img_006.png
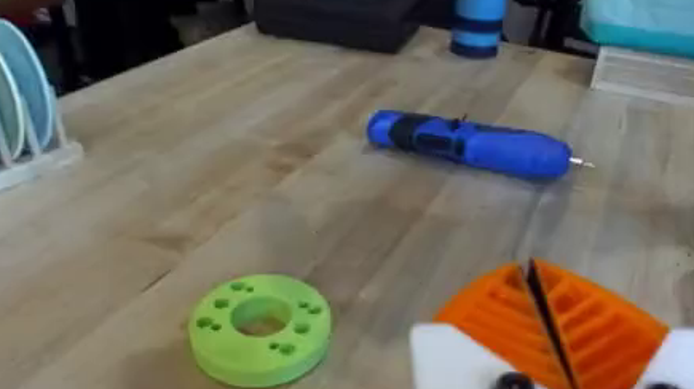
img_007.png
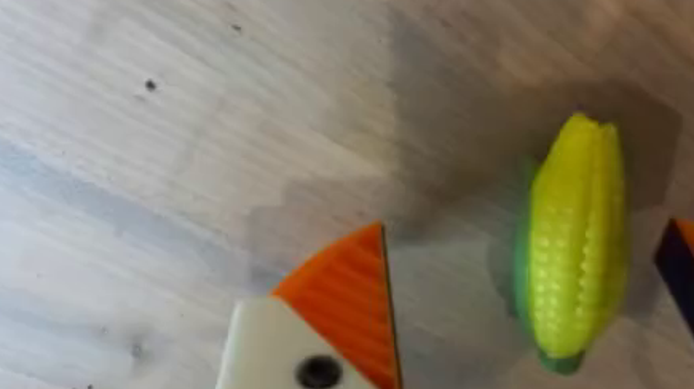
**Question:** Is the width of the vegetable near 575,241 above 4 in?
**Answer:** No

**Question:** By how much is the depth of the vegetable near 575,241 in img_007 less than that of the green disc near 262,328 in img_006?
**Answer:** 7.8 in

